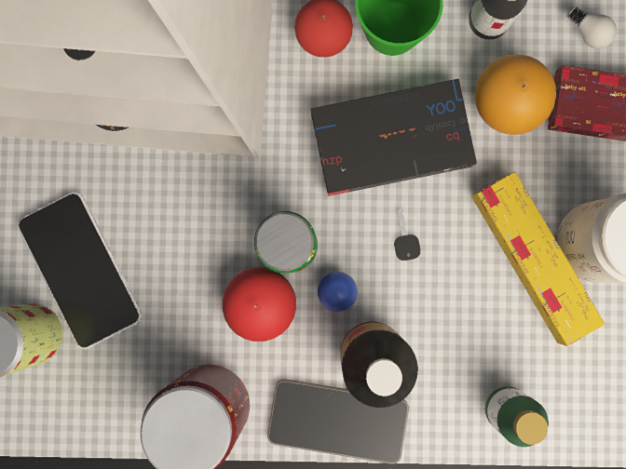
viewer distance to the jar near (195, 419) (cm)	73.5
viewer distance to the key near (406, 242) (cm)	88.7
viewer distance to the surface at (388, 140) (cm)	85.8
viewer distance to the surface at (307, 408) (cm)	87.7
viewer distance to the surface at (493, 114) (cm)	83.6
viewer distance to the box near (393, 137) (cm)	85.8
